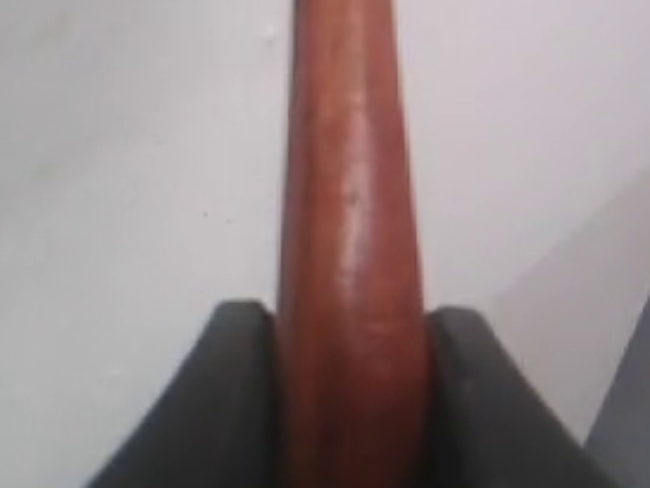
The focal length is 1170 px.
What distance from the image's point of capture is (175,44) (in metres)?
0.283

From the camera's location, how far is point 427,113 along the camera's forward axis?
15.93 inches

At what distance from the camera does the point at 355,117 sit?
0.336 feet

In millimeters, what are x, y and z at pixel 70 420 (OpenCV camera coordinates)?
(-77, 53, 367)

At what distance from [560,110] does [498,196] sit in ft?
0.150

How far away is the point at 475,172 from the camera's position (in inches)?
18.54

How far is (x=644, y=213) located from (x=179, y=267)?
16.63 inches

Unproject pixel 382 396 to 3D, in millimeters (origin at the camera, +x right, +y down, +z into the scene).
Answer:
(5, 13, 104)

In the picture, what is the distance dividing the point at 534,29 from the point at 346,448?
0.341 m

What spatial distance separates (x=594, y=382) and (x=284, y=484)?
82.6 cm

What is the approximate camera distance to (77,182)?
0.957ft

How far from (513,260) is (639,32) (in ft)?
0.452

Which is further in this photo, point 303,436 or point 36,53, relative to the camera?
point 36,53

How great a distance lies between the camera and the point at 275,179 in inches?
14.13

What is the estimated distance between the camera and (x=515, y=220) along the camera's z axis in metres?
0.547

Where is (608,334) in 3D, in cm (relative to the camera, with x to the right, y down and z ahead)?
(20.2, 6.4, 84.3)

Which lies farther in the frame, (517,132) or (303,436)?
(517,132)

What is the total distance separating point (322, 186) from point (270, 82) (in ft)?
0.736

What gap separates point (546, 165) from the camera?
1.722 ft

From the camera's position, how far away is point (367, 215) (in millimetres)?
103

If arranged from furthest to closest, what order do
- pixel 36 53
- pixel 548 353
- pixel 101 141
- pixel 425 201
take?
pixel 548 353
pixel 425 201
pixel 101 141
pixel 36 53

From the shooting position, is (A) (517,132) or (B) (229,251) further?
(A) (517,132)

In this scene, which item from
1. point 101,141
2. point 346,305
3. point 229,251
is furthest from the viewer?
point 229,251
